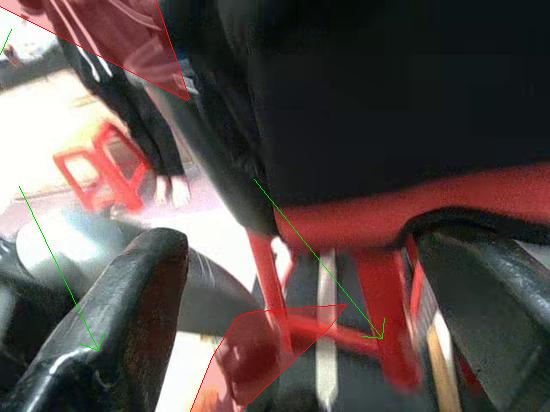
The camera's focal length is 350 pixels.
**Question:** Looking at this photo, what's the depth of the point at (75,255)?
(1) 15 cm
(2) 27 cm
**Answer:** 2

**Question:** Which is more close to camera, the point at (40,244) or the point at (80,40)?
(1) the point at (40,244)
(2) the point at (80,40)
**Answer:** 1

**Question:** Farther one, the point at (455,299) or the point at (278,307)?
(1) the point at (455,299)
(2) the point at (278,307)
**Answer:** 2

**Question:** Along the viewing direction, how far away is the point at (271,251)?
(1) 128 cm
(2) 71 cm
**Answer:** 2

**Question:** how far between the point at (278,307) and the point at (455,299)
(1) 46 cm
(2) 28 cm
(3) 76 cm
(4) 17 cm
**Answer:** 3

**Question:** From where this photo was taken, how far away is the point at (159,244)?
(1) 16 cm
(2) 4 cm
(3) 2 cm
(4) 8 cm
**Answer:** 4

